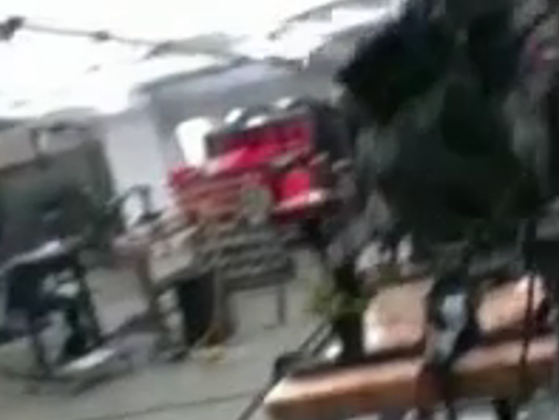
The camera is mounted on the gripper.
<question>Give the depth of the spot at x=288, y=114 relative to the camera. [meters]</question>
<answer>5.460 m</answer>
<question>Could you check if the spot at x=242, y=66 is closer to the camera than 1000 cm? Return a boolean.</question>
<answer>true</answer>
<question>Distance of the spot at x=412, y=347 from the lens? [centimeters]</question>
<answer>199.8 cm</answer>
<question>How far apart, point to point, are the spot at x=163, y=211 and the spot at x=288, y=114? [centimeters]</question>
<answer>93.5 cm</answer>
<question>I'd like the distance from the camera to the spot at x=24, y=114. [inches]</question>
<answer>216.8 in</answer>
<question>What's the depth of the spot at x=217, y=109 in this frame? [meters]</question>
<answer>5.513 m</answer>
